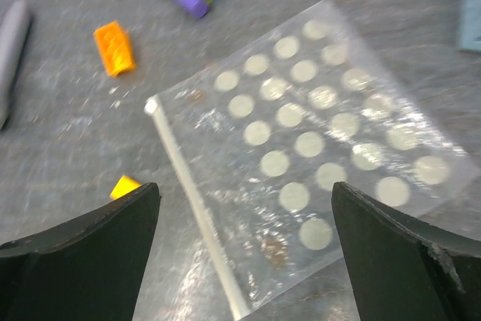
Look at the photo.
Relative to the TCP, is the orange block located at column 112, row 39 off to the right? no
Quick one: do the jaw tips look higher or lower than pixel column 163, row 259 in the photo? higher
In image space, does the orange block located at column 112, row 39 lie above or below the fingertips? above
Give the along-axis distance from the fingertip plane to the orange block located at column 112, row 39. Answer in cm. 28.7 cm
